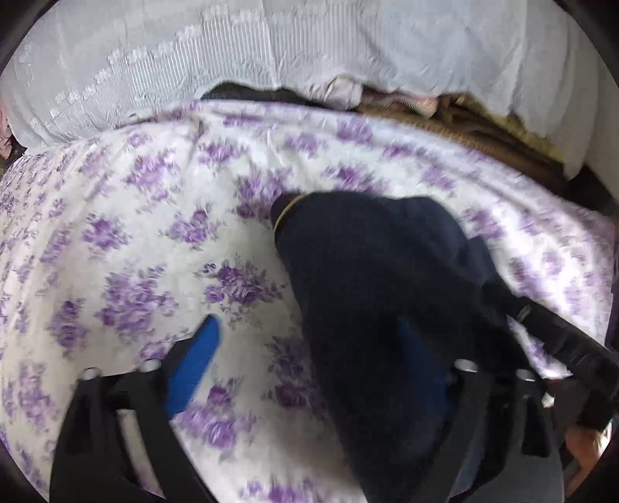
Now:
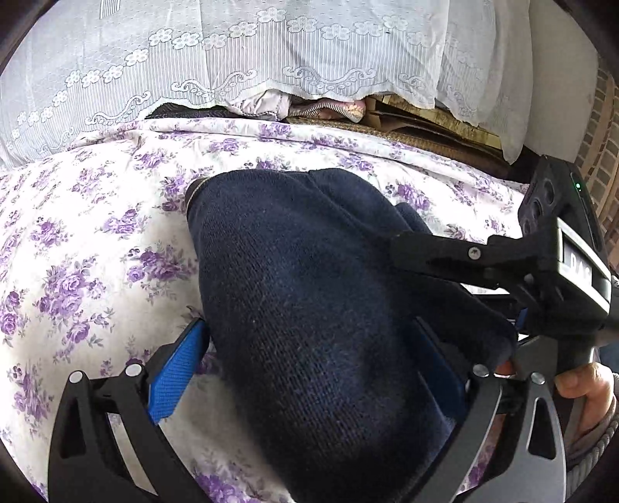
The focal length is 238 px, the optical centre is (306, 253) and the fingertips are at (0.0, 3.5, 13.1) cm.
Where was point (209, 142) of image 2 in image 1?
[283, 137]
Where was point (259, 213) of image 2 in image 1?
[357, 244]
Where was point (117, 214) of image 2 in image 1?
[185, 215]
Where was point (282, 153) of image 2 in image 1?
[364, 160]
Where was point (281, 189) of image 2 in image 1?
[378, 217]
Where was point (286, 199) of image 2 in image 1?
[384, 229]
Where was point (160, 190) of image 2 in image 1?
[232, 191]
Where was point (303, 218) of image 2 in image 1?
[400, 253]
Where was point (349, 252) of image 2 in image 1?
[441, 296]
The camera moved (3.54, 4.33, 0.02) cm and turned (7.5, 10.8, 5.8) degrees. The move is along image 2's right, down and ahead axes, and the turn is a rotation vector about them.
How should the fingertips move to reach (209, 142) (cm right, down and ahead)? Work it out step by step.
In image 1: (283, 137)
Lens distortion: too large to triangulate
Depth ≈ 26.4 cm
Right of the camera ≈ -12.5 cm
Down from the camera ≈ -14.2 cm
Offset = (right, down, depth) − fingertips = (-12.5, -14.2, 26.4) − (0.0, 3.5, 13.1) = (-12.5, -17.7, 13.3) cm
If I closed now, would that point be between the fingertips? no
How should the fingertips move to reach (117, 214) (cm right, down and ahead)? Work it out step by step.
In image 1: (185, 215)
Lens distortion: too large to triangulate
Depth ≈ 18.6 cm
Right of the camera ≈ -19.4 cm
Down from the camera ≈ -4.1 cm
Offset = (right, down, depth) − fingertips = (-19.4, -4.1, 18.6) − (0.0, 3.5, 13.1) = (-19.4, -7.6, 5.5) cm
If I closed now, would that point be between the fingertips? no
